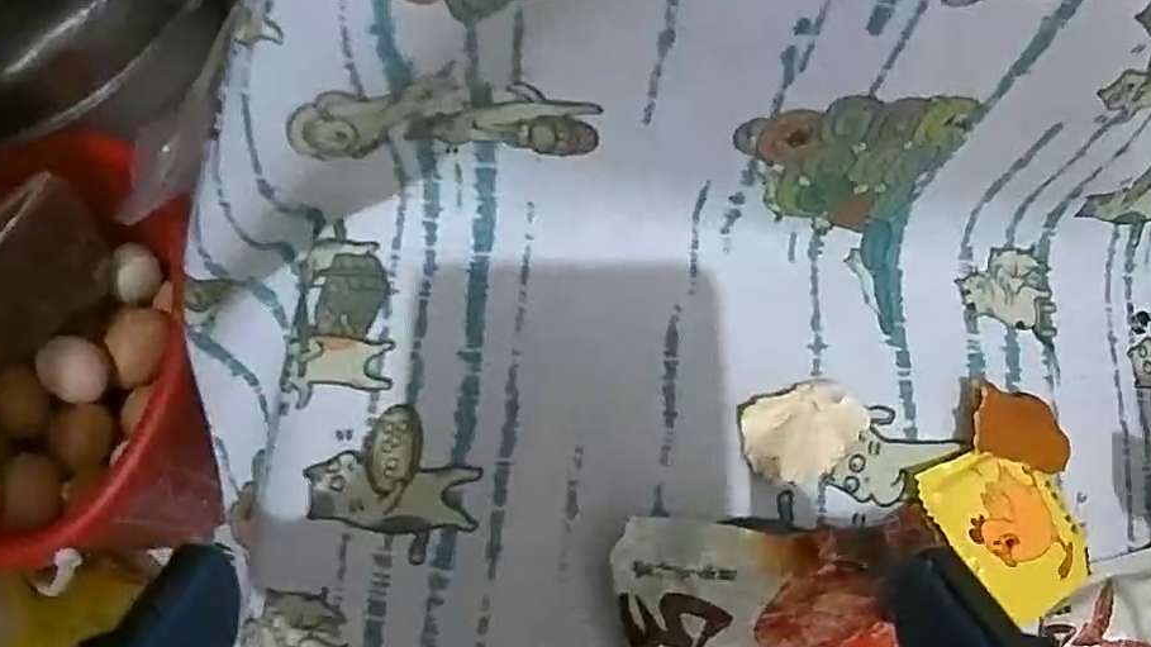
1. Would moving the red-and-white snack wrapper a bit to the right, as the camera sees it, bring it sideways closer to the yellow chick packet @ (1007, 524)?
yes
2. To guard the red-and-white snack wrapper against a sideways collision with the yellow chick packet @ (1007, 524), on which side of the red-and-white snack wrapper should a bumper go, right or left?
right
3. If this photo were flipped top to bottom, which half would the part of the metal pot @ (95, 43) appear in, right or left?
left
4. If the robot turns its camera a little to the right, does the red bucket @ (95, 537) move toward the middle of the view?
no
